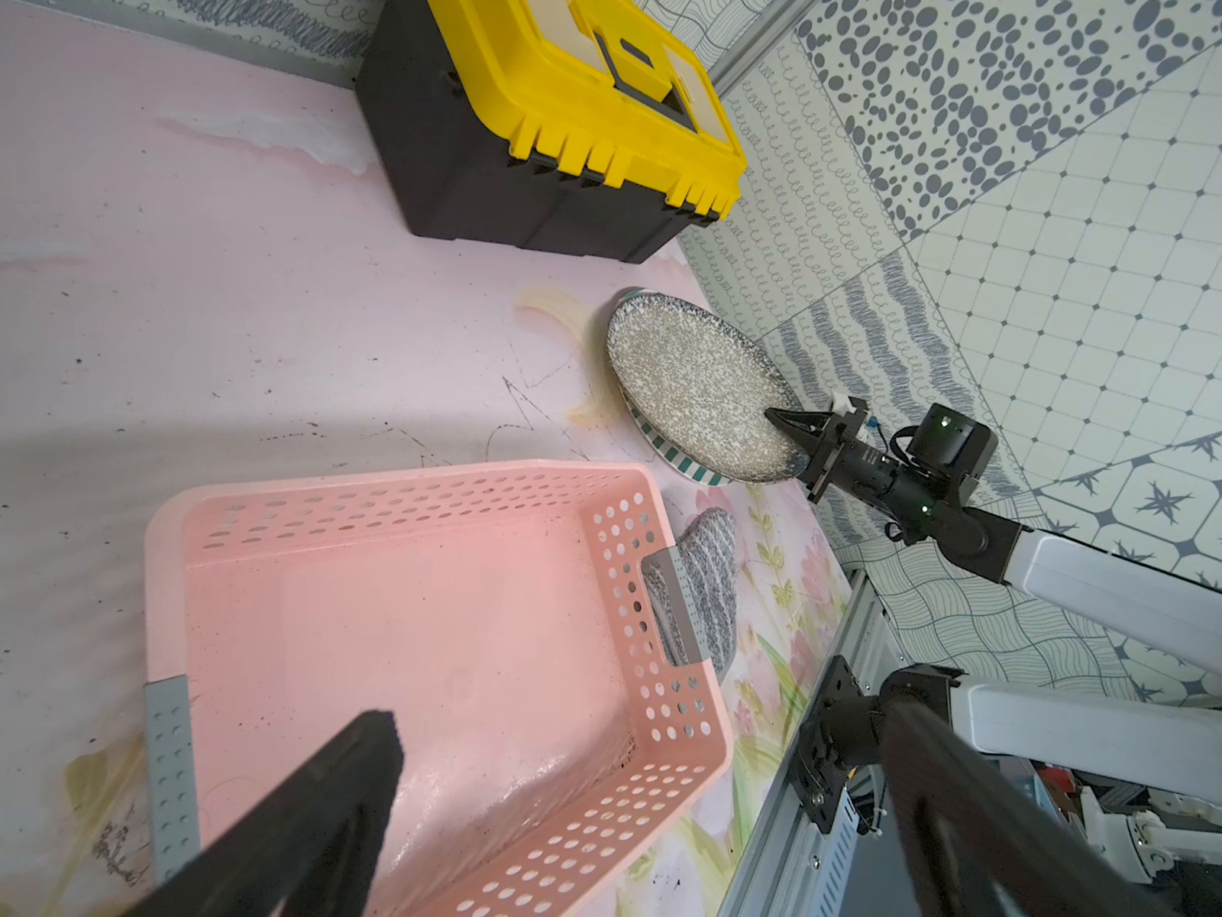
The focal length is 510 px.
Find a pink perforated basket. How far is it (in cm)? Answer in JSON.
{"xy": [440, 597], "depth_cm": 33.1}
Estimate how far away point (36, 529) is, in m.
0.224
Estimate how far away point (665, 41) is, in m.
0.525
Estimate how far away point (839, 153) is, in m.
0.719
